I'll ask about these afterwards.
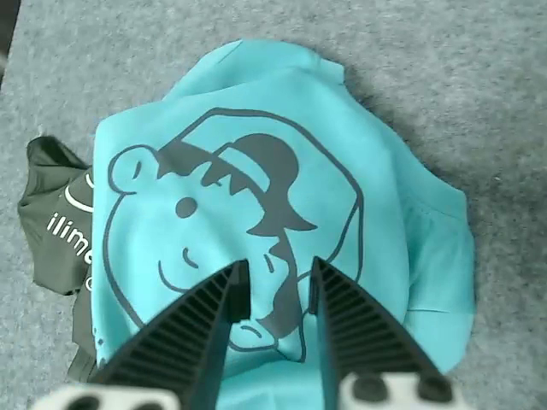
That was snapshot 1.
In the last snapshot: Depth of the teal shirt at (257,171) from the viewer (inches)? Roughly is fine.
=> The z-distance from the camera to the teal shirt at (257,171) is 8 inches.
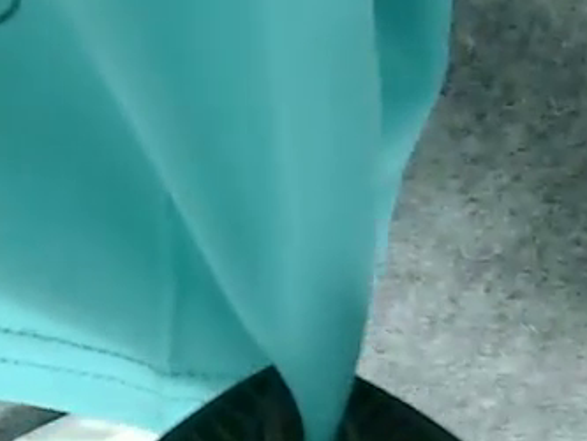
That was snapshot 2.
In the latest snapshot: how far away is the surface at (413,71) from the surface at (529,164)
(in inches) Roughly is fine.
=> The distance of the surface at (529,164) from the surface at (413,71) is about 2 inches.
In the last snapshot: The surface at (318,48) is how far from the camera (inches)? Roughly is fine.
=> The range from the camera to the surface at (318,48) is 5 inches.
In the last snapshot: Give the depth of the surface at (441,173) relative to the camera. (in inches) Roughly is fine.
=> The estimated depth of the surface at (441,173) from the camera is 7 inches.
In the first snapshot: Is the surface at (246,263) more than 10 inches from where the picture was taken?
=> no
